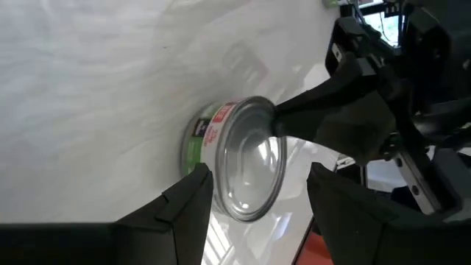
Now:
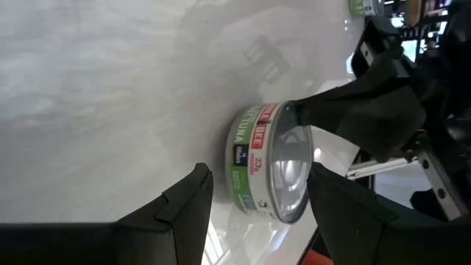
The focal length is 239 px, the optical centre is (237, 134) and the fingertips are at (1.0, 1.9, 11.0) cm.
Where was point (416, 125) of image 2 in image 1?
[388, 130]
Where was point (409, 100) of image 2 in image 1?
[378, 107]
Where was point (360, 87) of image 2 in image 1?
[333, 86]
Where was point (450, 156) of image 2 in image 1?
[422, 154]
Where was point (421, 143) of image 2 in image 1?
[395, 145]
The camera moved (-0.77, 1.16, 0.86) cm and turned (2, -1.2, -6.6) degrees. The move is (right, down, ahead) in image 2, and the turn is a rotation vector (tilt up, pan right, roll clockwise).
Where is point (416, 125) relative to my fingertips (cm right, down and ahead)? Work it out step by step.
Same point in image 1: (388, 130)
Lens distortion: too large to triangulate
Estimated depth ≈ 15.6 cm
Right of the camera ≈ 11.9 cm
Down from the camera ≈ -0.6 cm
From the fingertips = (right, down, depth) - fingertips = (11.9, -0.6, 15.6) - (1.0, 1.9, 11.0) = (10.9, -2.5, 4.6) cm
Is that point where the fingertips would close? no
